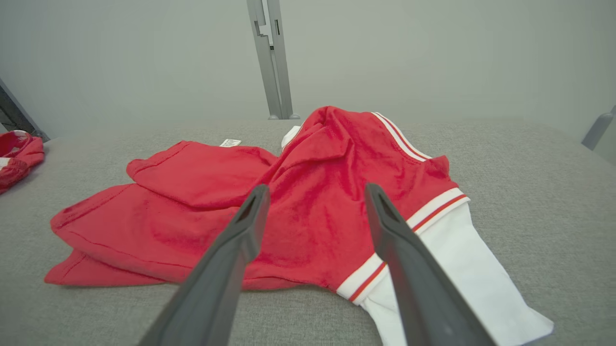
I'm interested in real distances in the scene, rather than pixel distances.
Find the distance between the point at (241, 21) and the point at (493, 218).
67.9 cm
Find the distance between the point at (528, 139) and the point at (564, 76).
44.8 cm
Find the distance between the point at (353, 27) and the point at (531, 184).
51.1 cm
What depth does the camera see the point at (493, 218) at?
23.4 cm
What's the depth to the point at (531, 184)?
26.7 cm
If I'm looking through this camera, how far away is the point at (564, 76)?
57.6 cm
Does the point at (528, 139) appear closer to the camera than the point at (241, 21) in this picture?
yes
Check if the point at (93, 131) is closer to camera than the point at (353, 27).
yes
